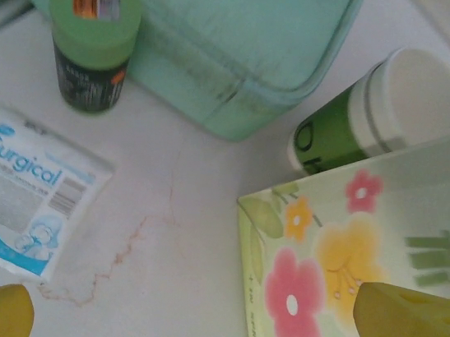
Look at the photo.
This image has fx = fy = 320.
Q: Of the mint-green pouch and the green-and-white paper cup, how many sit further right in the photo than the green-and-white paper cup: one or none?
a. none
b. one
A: a.
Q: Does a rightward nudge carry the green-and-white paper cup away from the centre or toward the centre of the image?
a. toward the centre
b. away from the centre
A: b.
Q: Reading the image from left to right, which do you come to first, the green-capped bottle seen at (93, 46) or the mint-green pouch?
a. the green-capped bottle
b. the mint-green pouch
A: a.
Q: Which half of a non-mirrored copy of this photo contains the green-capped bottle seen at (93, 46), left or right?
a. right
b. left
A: b.
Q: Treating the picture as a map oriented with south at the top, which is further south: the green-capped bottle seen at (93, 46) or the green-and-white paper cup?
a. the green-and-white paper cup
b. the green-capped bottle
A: b.
